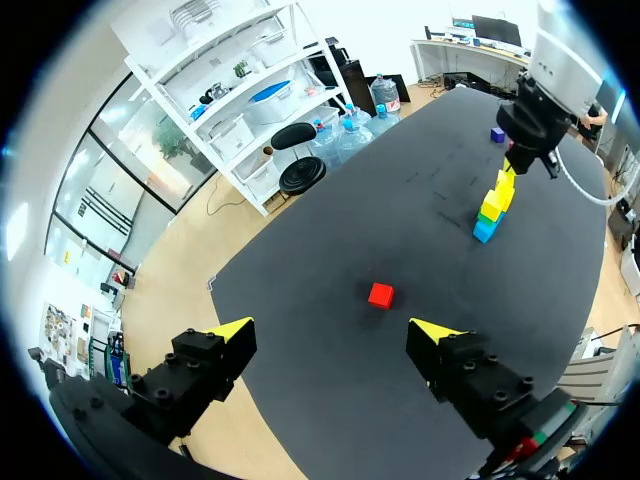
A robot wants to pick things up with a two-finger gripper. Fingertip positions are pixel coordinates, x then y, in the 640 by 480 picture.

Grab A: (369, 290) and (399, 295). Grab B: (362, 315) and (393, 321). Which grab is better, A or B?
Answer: A

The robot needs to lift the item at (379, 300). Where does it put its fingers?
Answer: [[367, 295], [398, 302]]

